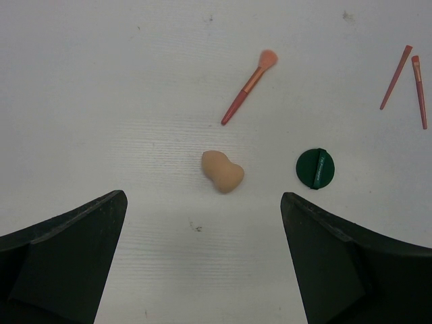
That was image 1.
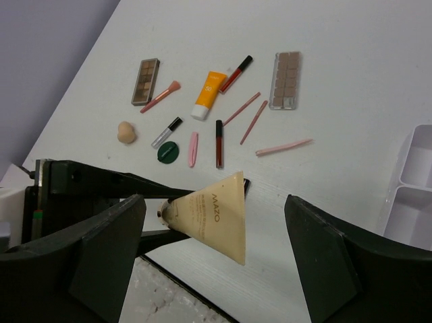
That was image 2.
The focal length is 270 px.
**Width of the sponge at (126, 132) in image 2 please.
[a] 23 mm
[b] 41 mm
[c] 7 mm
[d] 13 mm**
[b] 41 mm

